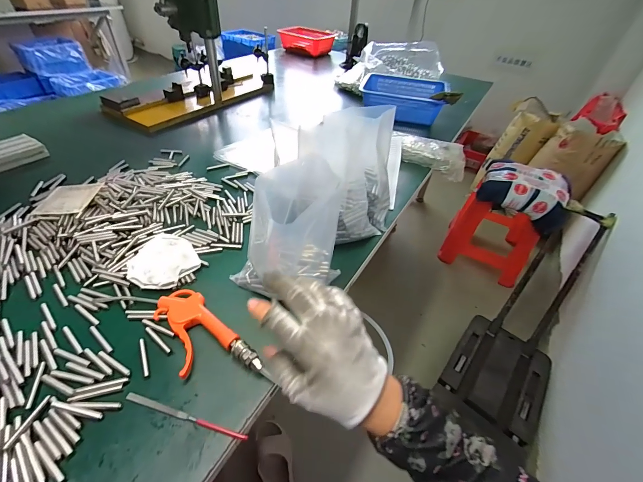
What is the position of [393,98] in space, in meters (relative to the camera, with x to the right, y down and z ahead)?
(0.256, -0.503, 1.029)

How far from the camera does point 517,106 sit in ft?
5.998

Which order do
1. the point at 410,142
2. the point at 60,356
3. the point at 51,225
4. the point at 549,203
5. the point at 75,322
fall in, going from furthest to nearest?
the point at 549,203 > the point at 410,142 > the point at 51,225 > the point at 75,322 > the point at 60,356

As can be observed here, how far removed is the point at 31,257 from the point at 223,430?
0.461 metres

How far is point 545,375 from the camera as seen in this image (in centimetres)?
108.0

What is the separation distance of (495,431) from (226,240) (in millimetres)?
1048

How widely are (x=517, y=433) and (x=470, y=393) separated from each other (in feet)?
0.524

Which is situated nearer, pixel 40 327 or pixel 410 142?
pixel 40 327

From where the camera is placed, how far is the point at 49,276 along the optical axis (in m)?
0.479

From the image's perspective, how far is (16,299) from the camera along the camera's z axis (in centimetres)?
44.8

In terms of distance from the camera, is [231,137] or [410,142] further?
[231,137]

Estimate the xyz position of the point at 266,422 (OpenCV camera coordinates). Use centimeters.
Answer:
(-17.6, 58.1, 93.1)

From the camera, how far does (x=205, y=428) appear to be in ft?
1.104

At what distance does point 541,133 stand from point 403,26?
4.013 feet

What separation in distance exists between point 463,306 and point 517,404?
497mm

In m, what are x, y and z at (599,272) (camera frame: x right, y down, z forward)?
(1.061, 0.119, 1.112)

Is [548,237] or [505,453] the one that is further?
[548,237]

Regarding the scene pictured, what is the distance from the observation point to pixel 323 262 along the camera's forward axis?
464 millimetres

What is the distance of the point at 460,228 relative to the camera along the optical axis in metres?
1.513

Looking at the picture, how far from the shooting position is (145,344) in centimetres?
40.2

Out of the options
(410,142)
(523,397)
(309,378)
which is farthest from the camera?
(523,397)

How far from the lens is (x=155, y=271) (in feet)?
1.528

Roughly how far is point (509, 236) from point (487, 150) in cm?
103.7
